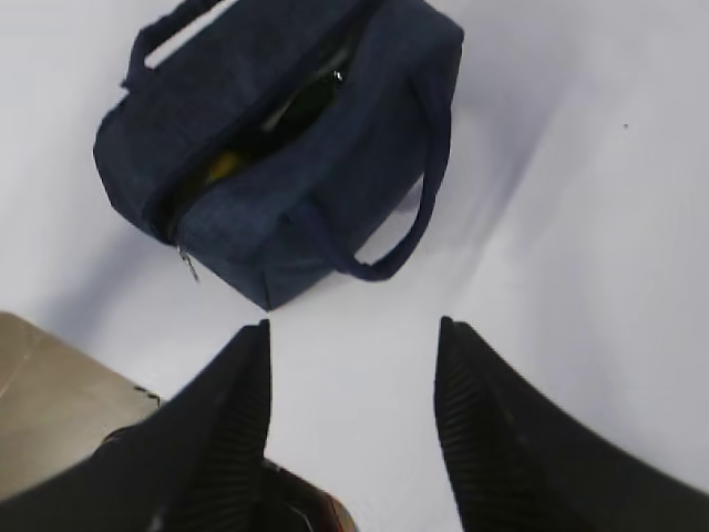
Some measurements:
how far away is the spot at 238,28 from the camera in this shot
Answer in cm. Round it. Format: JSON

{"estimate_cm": 33}

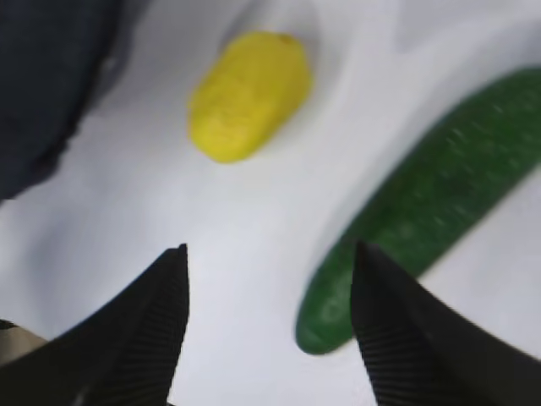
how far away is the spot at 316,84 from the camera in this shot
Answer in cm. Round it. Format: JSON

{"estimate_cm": 26}

